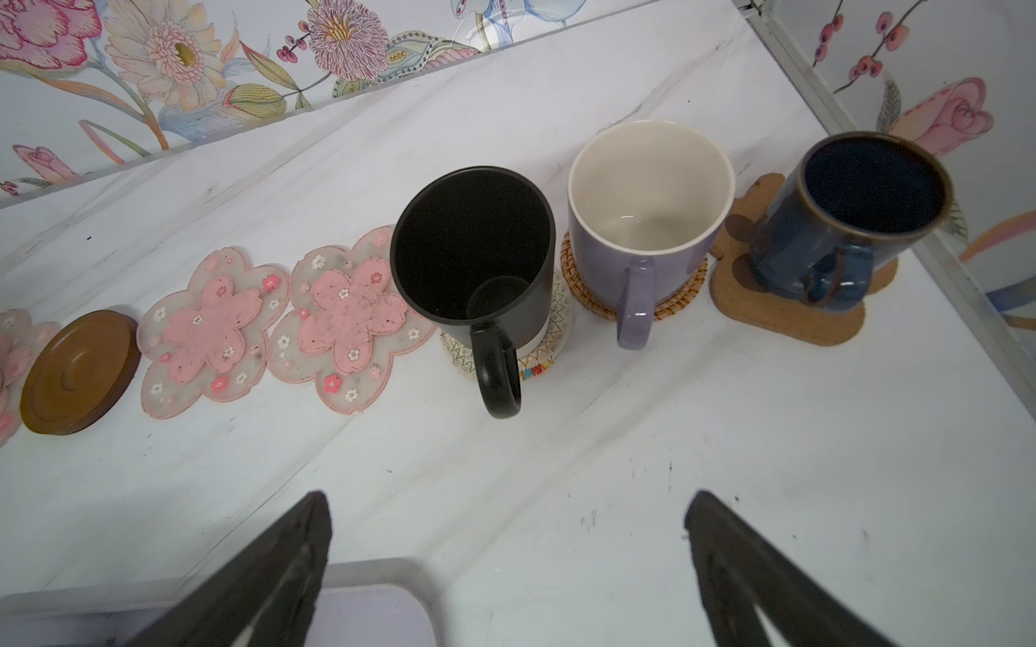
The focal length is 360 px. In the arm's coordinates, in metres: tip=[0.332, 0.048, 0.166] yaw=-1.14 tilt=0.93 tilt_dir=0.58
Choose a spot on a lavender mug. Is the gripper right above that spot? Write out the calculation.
Lavender mug: pixel (653, 176)
Where the gripper would land: (547, 498)
Error right in the image ≈ 0.086 m
Error up in the image ≈ 0.182 m
Image right, in the arm's axes = (cos(yaw), sin(yaw)) = (cos(-1.14), sin(-1.14)) = (0.418, -0.909)
Image up, in the arm's axes = (-sin(yaw), cos(yaw)) = (0.909, 0.418)
Move = error right · image right + error up · image up = 0.086 · (0.418, -0.909) + 0.182 · (0.909, 0.418) = (0.201, -0.002) m
Goal = tip + move = (0.332, 0.048) + (0.201, -0.002) = (0.533, 0.046) m
Distance to move = √(0.201² + (-0.002)²) = 0.201 m
Lined up (within 0.02 m)? 0.201 ≥ 0.02, so no
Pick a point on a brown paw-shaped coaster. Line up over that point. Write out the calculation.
Brown paw-shaped coaster: pixel (742, 300)
Where the gripper would land: (547, 498)
Error right in the image ≈ 0.143 m
Error up in the image ≈ 0.116 m
Image right, in the arm's axes = (cos(yaw), sin(yaw)) = (cos(-1.14), sin(-1.14)) = (0.418, -0.909)
Image up, in the arm's axes = (-sin(yaw), cos(yaw)) = (0.909, 0.418)
Move = error right · image right + error up · image up = 0.143 · (0.418, -0.909) + 0.116 · (0.909, 0.418) = (0.165, -0.081) m
Goal = tip + move = (0.332, 0.048) + (0.165, -0.081) = (0.497, -0.033) m
Distance to move = √(0.165² + (-0.081)²) = 0.184 m
Lined up to begin with (within 0.02 m)? 0.184 ≥ 0.02, so no
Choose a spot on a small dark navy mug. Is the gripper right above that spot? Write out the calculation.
Small dark navy mug: pixel (865, 196)
Where the gripper would land: (547, 498)
Error right in the image ≈ 0.196 m
Error up in the image ≈ 0.146 m
Image right, in the arm's axes = (cos(yaw), sin(yaw)) = (cos(-1.14), sin(-1.14)) = (0.418, -0.909)
Image up, in the arm's axes = (-sin(yaw), cos(yaw)) = (0.909, 0.418)
Move = error right · image right + error up · image up = 0.196 · (0.418, -0.909) + 0.146 · (0.909, 0.418) = (0.215, -0.117) m
Goal = tip + move = (0.332, 0.048) + (0.215, -0.117) = (0.547, -0.069) m
Distance to move = √(0.215² + (-0.117)²) = 0.245 m
Lined up (within 0.02 m)? 0.245 ≥ 0.02, so no
